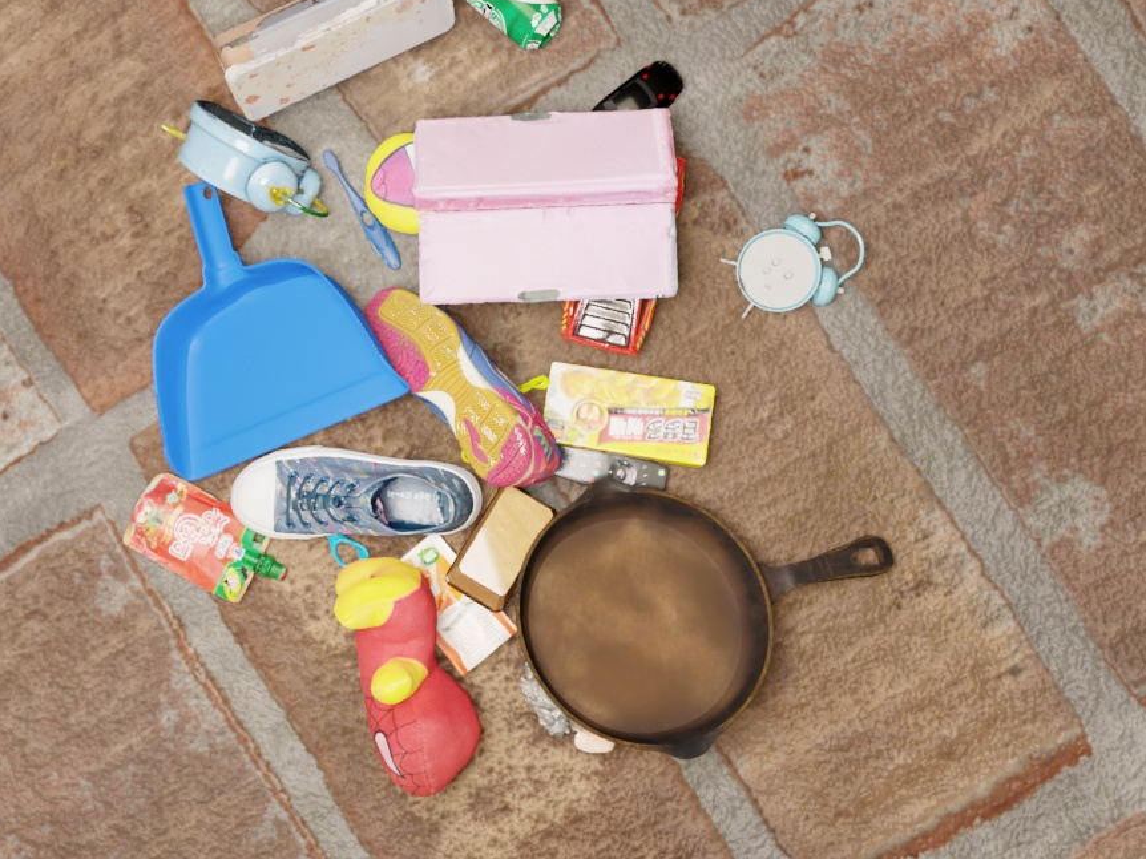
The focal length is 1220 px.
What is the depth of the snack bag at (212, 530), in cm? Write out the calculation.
Edges: (138, 499), (283, 578)
Actual size: about 15.7 cm
Apparent size = sqrt((283 - 138)^2 + (578 - 499)^2) = 165 px
Distance = focal length * actual size / apparent size = 1220 * 15.7 / 165 = 116.1 cm
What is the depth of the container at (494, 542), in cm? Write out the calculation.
Edges: (528, 493), (472, 598)
Actual size: about 10.8 cm
Apparent size = sqrt((528 - 472)^2 + (598 - 493)^2) = 119 px
Distance = focal length * actual size / apparent size = 1220 * 10.8 / 119 = 110.7 cm
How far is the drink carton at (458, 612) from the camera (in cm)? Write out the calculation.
Edges: (408, 551), (492, 655)
Actual size: about 12.5 cm
Apparent size = sqrt((492 - 408)^2 + (655 - 551)^2) = 134 px
Distance = focal length * actual size / apparent size = 1220 * 12.5 / 134 = 113.8 cm
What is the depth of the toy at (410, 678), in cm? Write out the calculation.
Edges: (365, 558), (442, 790)
Actual size: about 21.7 cm
Apparent size = sqrt((442 - 365)^2 + (790 - 558)^2) = 244 px
Distance = focal length * actual size / apparent size = 1220 * 21.7 / 244 = 108.5 cm
